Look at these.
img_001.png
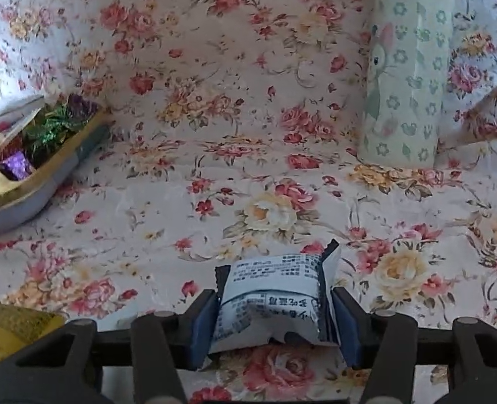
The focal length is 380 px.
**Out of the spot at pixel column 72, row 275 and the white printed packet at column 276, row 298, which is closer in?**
The white printed packet at column 276, row 298

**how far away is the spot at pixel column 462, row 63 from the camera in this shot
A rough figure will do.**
10 inches

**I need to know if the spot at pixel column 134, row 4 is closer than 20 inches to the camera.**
Yes

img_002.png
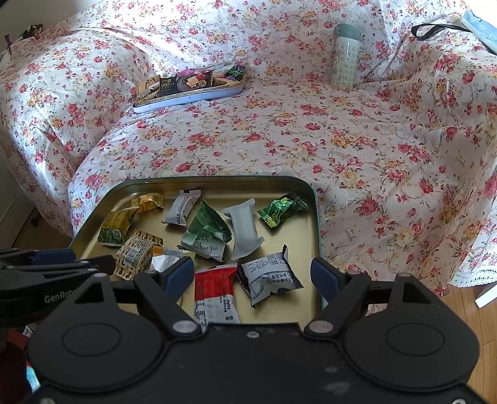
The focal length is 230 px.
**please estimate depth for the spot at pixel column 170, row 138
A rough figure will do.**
16 inches

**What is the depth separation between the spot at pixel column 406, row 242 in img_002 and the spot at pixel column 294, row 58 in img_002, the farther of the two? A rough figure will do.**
12 inches

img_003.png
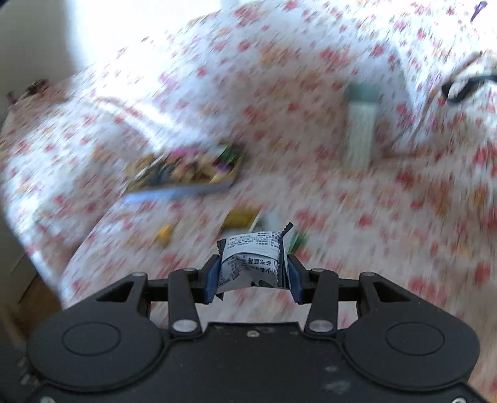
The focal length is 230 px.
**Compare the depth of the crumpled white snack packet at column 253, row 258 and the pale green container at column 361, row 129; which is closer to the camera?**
The crumpled white snack packet

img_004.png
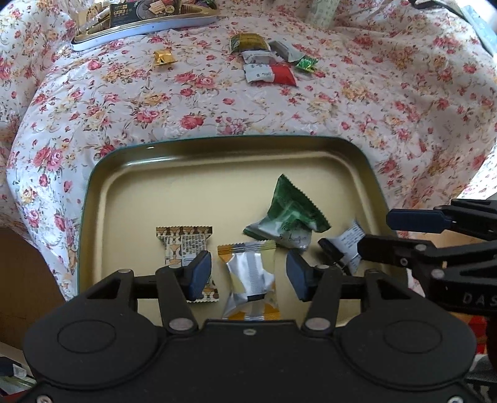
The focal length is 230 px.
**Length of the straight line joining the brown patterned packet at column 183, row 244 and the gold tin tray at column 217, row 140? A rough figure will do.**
4 inches

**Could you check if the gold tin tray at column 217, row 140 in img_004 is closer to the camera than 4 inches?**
No

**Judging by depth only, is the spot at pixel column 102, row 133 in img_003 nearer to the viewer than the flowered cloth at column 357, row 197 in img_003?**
No

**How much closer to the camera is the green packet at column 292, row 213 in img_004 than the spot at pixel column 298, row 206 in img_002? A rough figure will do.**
3 inches

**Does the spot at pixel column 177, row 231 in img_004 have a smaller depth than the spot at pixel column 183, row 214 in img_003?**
Yes

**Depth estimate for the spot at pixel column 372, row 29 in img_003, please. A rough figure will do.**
12 inches

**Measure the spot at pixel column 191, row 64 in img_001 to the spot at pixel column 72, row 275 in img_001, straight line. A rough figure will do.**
9 inches

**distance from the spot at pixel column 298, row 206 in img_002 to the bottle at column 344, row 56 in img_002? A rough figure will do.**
18 inches

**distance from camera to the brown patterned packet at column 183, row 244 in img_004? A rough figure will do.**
8 inches

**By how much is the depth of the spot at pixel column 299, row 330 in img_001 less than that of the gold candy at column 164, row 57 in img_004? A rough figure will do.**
6 inches

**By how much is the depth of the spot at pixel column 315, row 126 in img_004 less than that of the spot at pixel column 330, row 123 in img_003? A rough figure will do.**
10 inches

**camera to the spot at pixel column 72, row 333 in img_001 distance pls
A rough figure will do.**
3 inches

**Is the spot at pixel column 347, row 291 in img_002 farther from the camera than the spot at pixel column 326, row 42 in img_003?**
No

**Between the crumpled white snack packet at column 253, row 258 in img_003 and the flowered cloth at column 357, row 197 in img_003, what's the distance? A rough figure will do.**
13 inches

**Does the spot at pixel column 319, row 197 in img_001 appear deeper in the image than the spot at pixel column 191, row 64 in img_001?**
No

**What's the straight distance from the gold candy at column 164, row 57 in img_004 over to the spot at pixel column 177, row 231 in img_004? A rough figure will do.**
10 inches

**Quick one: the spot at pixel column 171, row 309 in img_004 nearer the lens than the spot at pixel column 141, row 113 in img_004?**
Yes

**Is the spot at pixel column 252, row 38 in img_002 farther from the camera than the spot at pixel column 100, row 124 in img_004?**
Yes

